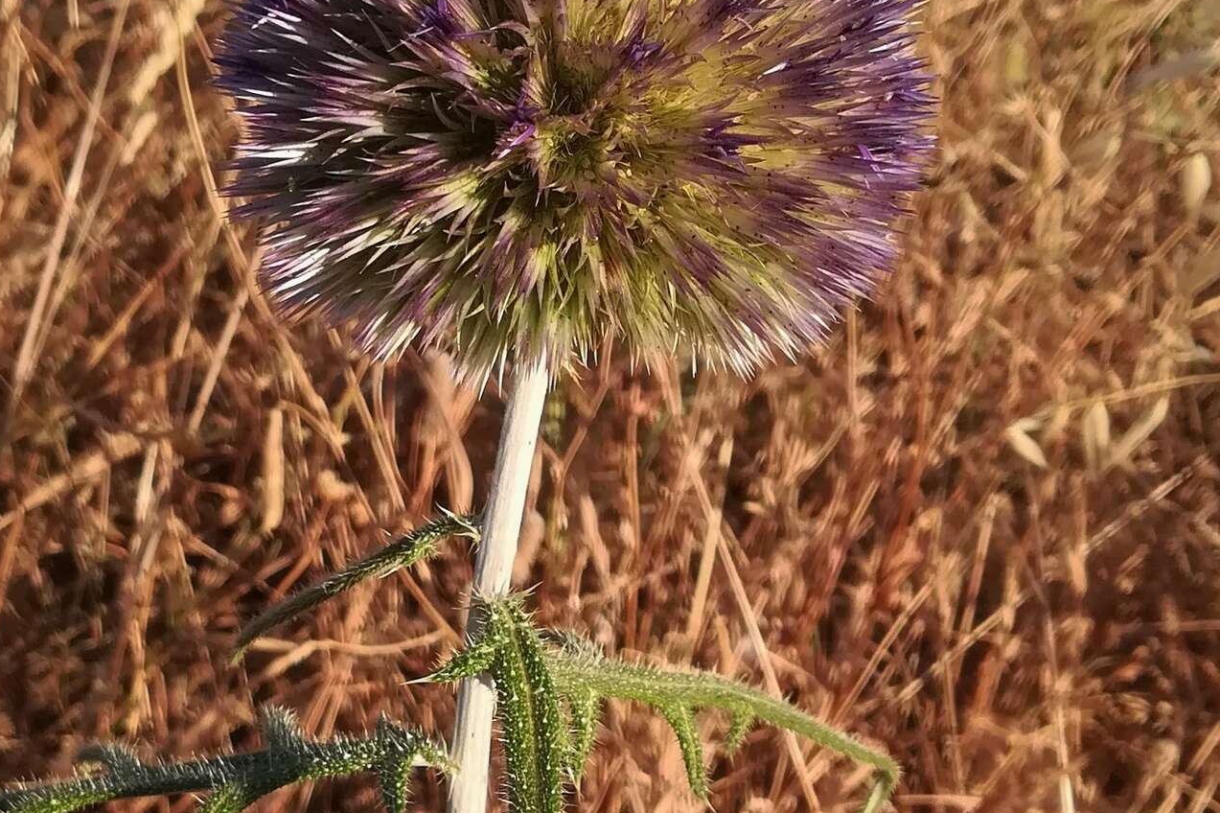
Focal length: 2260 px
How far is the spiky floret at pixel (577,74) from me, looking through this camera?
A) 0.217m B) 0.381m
A)
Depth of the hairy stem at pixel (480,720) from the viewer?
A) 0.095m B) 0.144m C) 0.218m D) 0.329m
C)
